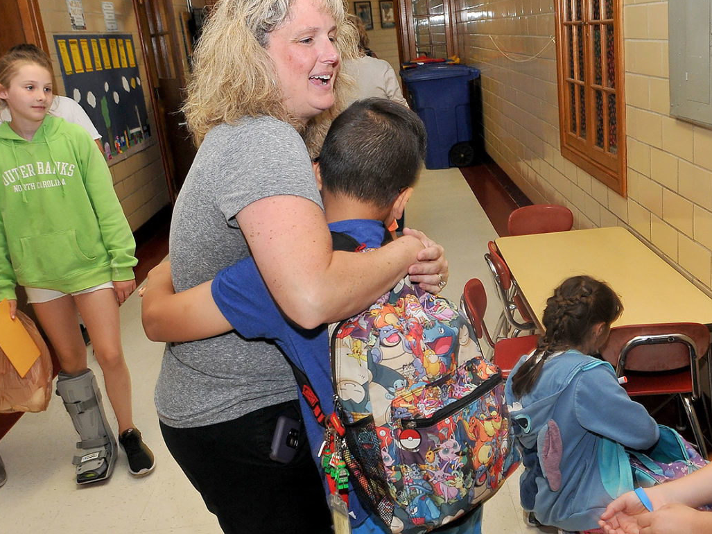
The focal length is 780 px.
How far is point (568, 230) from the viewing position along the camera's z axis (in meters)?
3.72

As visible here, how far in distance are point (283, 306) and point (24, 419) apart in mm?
3107

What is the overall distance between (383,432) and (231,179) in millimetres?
428

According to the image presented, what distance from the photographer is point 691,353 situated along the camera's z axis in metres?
2.26

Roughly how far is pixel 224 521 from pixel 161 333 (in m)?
0.38

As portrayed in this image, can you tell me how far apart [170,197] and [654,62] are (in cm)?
572

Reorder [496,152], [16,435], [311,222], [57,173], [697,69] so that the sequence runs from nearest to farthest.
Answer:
[311,222]
[697,69]
[57,173]
[16,435]
[496,152]

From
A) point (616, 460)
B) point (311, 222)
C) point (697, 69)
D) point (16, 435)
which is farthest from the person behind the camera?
point (16, 435)

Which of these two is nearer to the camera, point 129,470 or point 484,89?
point 129,470

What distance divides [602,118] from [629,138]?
0.59 m

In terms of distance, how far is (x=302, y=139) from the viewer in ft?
4.23

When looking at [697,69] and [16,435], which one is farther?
[16,435]

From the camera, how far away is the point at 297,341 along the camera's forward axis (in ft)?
3.91

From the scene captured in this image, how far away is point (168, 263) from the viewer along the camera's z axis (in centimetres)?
141

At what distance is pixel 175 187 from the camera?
798 centimetres

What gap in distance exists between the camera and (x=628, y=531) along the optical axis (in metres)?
1.04

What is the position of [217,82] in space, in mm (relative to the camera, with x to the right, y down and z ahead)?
(-207, -280, 1250)

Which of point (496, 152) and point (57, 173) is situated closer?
point (57, 173)

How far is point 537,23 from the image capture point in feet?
17.8

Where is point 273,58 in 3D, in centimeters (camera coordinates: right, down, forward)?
(-12, -32, 127)

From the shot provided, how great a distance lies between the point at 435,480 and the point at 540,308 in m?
1.58

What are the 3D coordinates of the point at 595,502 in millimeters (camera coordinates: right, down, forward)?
(614, 606, 1919)

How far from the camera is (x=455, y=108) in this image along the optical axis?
9.24 meters
